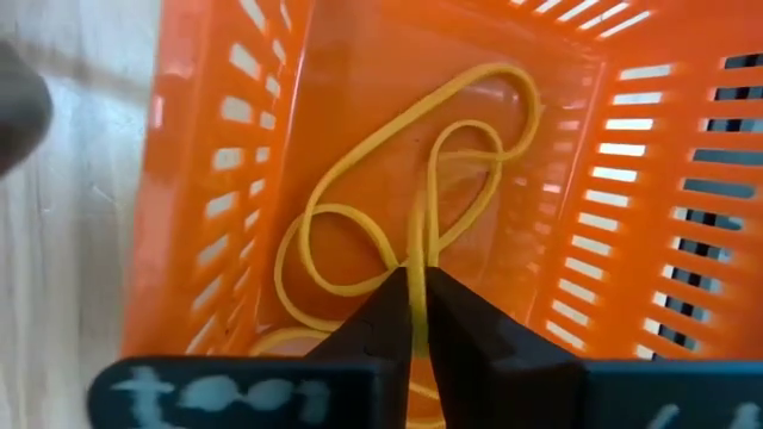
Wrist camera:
To be in line with the orange bin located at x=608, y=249, the fingertips should slide 5.5 centimeters right.
The fingertips would come level with the orange bin after a forward move of 0.5 centimeters.
